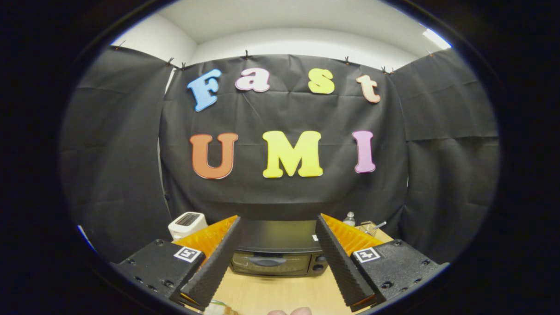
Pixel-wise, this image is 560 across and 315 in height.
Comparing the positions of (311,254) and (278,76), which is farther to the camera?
(278,76)

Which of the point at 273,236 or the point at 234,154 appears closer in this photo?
the point at 273,236

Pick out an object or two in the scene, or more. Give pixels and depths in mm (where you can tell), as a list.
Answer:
- white boxy appliance (187,223): 503 mm
- black toaster oven (277,250): 351 mm
- small clear bottle (350,218)

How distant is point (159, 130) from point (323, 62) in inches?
57.23

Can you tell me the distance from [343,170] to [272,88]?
779mm

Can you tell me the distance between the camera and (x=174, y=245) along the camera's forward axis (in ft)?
0.197

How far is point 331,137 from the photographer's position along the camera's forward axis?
912mm

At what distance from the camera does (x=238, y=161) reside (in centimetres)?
85.5

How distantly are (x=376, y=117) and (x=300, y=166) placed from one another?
72.0 centimetres

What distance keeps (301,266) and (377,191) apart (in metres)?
0.806

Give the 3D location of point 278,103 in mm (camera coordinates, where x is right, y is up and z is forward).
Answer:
(-11, 402, 916)

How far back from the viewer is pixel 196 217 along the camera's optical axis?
577 mm

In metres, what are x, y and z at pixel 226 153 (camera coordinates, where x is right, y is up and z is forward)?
(-0.319, 0.029, 0.852)

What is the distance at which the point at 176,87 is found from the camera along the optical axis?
862 millimetres

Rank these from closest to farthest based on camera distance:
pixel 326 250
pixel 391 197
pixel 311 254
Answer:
pixel 326 250
pixel 311 254
pixel 391 197

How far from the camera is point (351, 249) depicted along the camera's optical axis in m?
0.072

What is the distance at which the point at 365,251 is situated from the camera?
60 millimetres

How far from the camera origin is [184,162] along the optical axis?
0.829 m
